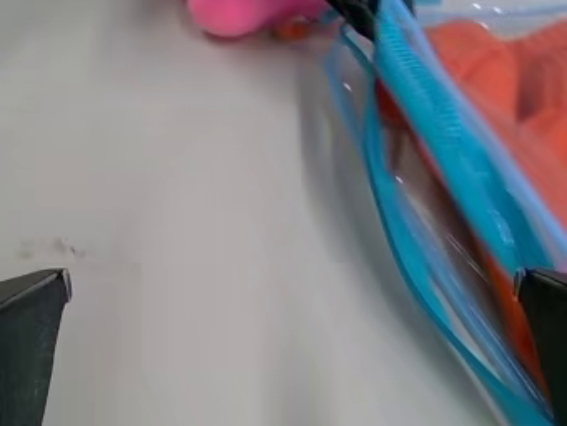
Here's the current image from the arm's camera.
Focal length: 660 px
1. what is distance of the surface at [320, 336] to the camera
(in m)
0.201 metres.
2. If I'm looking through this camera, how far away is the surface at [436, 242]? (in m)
0.224 metres.
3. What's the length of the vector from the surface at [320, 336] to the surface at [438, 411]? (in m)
0.040 metres.
